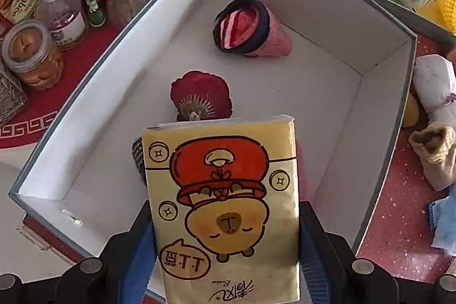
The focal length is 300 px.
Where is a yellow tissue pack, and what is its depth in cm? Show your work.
Pixel: (223, 180)
Edges: (152, 220), (298, 210)
Size in pixels = sqrt((298 - 152)^2 + (220 - 210)^2) = 146 px
True size ≈ 5.1 cm
Depth = focal length * true size / size in pixels = 300 * 5.1 / 146 = 10.5 cm
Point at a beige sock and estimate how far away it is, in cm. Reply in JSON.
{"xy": [436, 145], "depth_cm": 27.6}
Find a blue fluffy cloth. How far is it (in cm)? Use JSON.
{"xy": [452, 216], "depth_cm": 27.4}
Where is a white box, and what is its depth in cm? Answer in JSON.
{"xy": [343, 83], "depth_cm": 31.9}
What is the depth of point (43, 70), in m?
0.399
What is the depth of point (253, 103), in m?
0.292
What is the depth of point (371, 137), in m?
0.237
